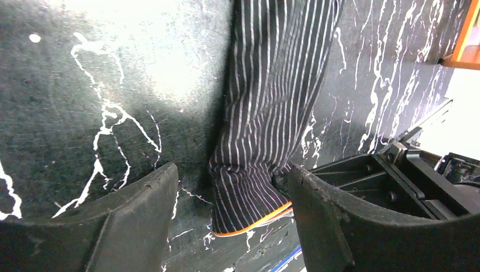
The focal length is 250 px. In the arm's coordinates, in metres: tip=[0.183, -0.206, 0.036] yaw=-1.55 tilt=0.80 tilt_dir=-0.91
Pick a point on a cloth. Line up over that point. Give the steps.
Cloth: pixel (284, 28)
Where the gripper would land: (212, 154)
Error right in the image ~ 0.052 m
Error up in the image ~ 0.077 m
Image right, in the arm's axes = (cos(yaw), sin(yaw)) = (cos(-1.55), sin(-1.55)) = (0.021, -1.000)
Image up, in the arm's axes = (-sin(yaw), cos(yaw)) = (1.000, 0.021)
Move = error right * image right + error up * image up = 0.052 * (0.021, -1.000) + 0.077 * (1.000, 0.021) = (0.078, -0.050) m
Target = tip + move = (0.183, -0.206) + (0.078, -0.050) = (0.261, -0.256) m
Distance to move = sqrt(0.078**2 + (-0.050)**2) = 0.093 m
Lined up already (within 0.02 m)? 0.093 >= 0.02, so no
